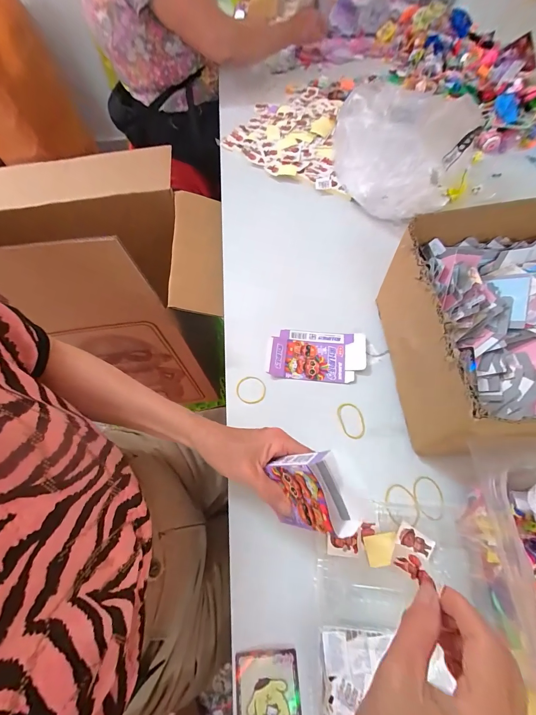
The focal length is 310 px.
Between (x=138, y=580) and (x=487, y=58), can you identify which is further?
(x=487, y=58)

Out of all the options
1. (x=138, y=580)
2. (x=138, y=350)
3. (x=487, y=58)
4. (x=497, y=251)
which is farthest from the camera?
(x=487, y=58)

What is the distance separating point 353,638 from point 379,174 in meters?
0.663

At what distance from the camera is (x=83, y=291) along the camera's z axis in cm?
54.1

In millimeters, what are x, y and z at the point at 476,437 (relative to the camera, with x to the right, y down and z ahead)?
(200, 77, 297)

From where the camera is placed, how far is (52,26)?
4.109 feet

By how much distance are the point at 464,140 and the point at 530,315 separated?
375mm

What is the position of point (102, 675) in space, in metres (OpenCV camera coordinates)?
(-0.135, 0.261, 0.253)

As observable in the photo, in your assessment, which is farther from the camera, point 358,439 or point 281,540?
point 358,439

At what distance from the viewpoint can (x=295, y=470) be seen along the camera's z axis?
0.932 feet

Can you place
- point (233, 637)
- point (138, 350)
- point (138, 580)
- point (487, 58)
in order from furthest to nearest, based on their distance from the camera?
point (487, 58), point (138, 350), point (233, 637), point (138, 580)

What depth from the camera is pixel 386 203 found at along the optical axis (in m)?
0.583

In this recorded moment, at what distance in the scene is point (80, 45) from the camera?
128.7cm

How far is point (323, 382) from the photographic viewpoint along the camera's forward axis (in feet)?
1.510

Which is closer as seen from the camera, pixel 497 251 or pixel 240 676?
pixel 240 676

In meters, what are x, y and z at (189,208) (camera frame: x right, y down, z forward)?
(-0.192, -0.362, 0.754)

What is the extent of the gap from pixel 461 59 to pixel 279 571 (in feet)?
3.795

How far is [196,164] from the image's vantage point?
0.977 metres

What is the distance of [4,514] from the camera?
208 millimetres

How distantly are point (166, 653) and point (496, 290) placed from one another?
58.0cm

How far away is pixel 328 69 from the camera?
866 mm

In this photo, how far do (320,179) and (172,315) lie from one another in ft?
1.377

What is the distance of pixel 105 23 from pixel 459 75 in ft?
2.878
